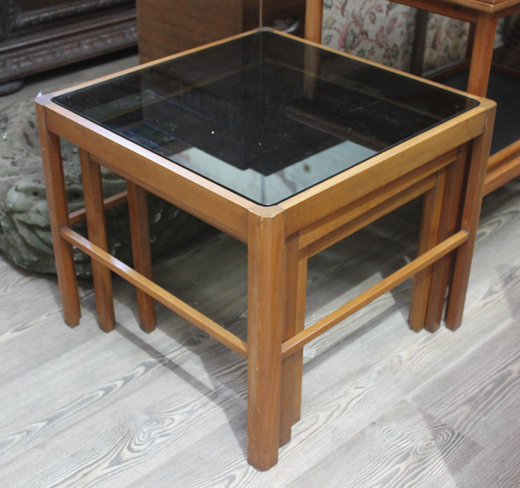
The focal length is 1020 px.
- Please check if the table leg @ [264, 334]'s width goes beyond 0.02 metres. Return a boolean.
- True
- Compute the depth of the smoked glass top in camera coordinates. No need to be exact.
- Its depth is about 1.7 metres.
